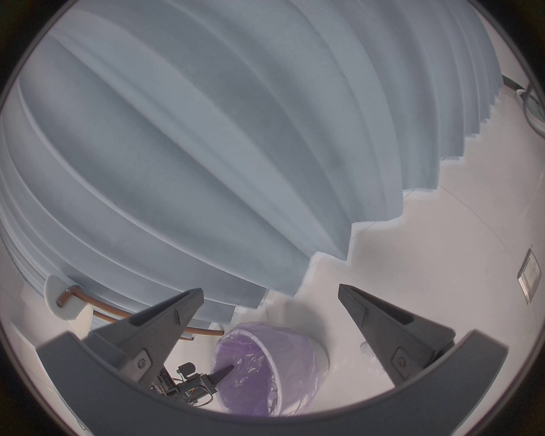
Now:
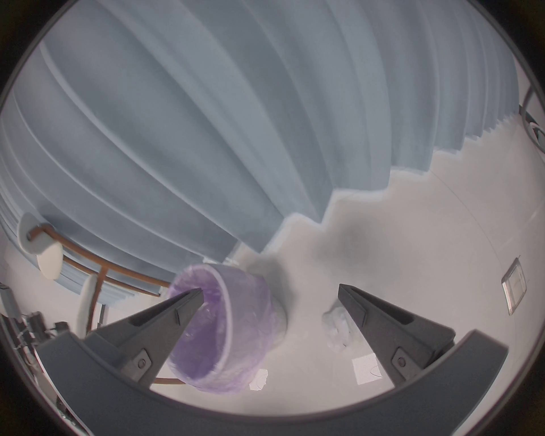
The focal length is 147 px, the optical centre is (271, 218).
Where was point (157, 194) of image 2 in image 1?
[188, 260]
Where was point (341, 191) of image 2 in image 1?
[359, 224]
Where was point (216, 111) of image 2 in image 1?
[235, 184]
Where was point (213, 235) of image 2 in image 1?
[245, 286]
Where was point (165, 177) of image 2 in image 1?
[200, 256]
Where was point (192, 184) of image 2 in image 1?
[225, 256]
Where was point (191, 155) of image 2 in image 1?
[220, 230]
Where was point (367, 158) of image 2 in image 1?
[380, 193]
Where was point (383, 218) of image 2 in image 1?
[403, 245]
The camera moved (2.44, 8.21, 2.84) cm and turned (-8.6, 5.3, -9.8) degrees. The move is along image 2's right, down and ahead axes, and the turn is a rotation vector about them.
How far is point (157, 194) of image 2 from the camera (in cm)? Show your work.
In image 1: (188, 260)
Lens distortion: too large to triangulate
Depth ≈ 32.2 cm
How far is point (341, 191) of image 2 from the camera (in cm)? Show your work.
In image 1: (359, 224)
Lens distortion: too large to triangulate
Depth ≈ 45.8 cm
